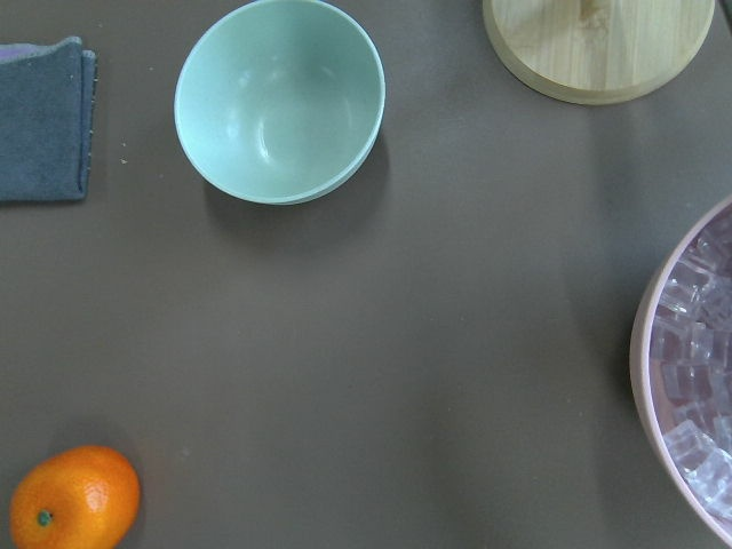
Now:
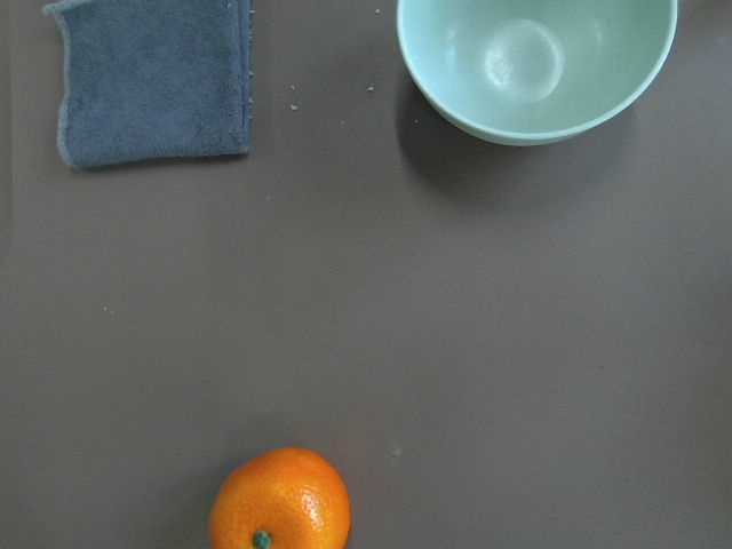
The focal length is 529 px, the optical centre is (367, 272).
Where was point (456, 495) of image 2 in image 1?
[230, 490]
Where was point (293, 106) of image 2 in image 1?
[123, 161]
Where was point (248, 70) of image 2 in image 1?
[89, 129]
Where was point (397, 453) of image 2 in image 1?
[186, 453]
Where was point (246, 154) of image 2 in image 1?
[82, 200]
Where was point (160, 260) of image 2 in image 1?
[9, 286]
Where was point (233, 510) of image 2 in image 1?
[25, 494]
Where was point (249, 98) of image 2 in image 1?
[88, 153]
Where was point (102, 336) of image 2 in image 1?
out of view
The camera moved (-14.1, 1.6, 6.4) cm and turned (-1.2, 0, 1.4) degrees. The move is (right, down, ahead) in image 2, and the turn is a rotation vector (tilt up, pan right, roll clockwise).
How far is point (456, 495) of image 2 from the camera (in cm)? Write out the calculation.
Same point in image 1: (230, 490)
Lens distortion: small
With the camera's turn undone = (230, 490) rotated by (1.2, 0, -1.4) degrees = (236, 480)
Shift in x = 236 - 456 = -220 px
Pixels from centre = 236 - 367 = -131 px
Depth = (focal length * move right - pixels from centre * move ahead) / shift = (529 * (-14.1) - (-131) * 6.4) / (-220) = (-7458.9 - (-838.4)) / (-220) = -6620.5 / (-220) = 30.1 cm
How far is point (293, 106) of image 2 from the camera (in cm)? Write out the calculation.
Same point in image 1: (123, 161)
Lens distortion: small
With the camera's turn undone = (123, 161) rotated by (1.2, 0, -1.4) degrees = (119, 155)
Shift in x = 119 - 293 = -174 px
Pixels from centre = 119 - 367 = -248 px
Depth = (focal length * move right - pixels from centre * move ahead) / shift = (529 * (-14.1) - (-248) * 6.4) / (-174) = (-7458.9 - (-1587.2)) / (-174) = -5871.7 / (-174) = 33.7 cm
